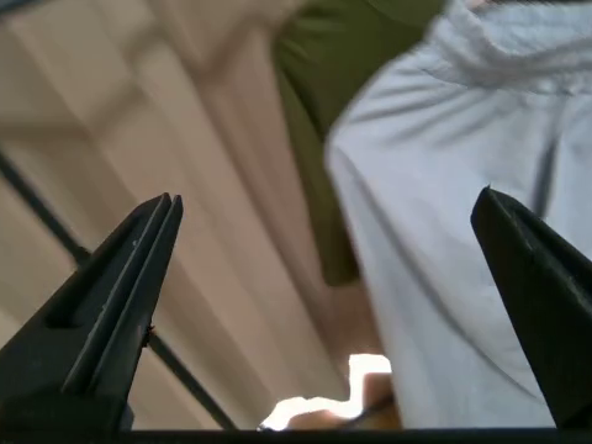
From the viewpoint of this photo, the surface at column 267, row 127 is 71.8 cm away.
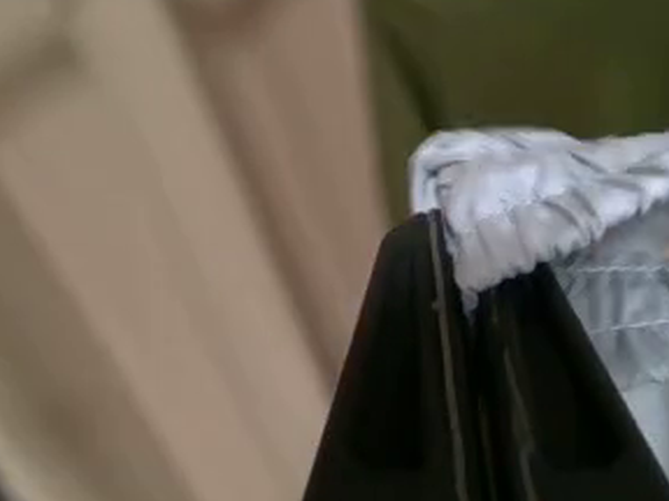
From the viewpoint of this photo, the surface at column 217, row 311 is 63.8 cm away.
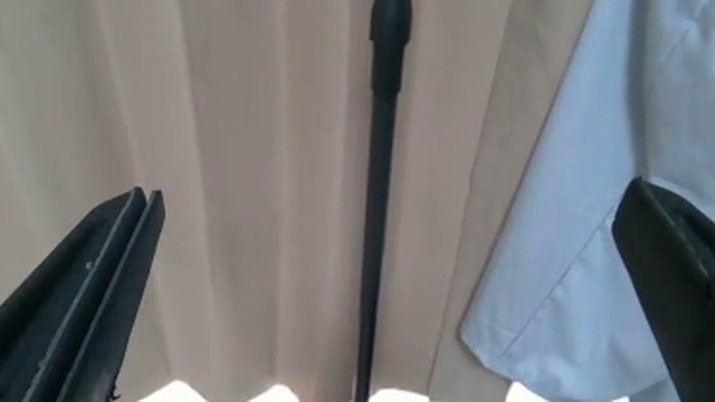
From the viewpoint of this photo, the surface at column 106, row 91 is 77.2 cm away.
